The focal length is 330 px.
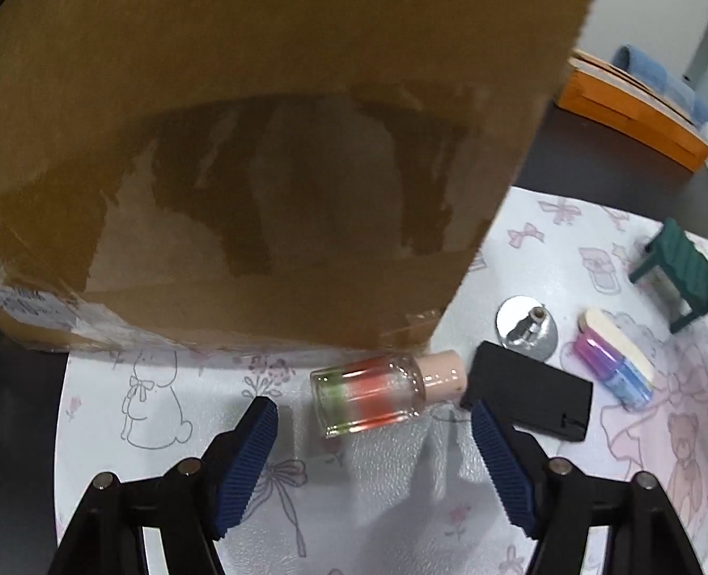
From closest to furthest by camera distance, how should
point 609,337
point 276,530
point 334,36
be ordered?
point 334,36
point 276,530
point 609,337

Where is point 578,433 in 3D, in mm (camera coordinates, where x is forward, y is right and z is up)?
(110, 101, -64)

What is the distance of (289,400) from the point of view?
13.0 cm

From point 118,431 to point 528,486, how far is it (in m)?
0.172

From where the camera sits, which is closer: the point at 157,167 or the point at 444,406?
the point at 157,167

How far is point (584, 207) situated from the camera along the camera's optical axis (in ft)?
0.640

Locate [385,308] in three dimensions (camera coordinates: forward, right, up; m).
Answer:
(0.091, 0.009, -0.006)

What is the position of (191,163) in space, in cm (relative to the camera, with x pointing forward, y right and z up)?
(4.2, -2.4, 1.9)

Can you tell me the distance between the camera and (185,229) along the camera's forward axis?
0.177 feet

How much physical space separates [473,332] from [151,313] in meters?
0.133

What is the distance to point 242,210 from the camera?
2.05 inches

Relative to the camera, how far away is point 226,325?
0.090m

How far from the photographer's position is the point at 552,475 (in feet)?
0.188

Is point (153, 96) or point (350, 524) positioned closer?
point (153, 96)

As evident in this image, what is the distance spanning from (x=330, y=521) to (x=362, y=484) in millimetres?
21

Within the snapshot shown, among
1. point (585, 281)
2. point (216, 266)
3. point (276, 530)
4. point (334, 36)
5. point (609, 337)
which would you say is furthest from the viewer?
point (585, 281)

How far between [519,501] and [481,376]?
0.072m

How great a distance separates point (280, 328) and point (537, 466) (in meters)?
0.081

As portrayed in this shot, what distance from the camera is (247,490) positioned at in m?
0.077

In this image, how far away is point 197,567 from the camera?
0.128 feet

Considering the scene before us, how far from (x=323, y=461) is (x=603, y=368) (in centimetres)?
14.2

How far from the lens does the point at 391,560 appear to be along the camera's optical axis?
9.5cm

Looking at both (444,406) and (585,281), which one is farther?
(585,281)
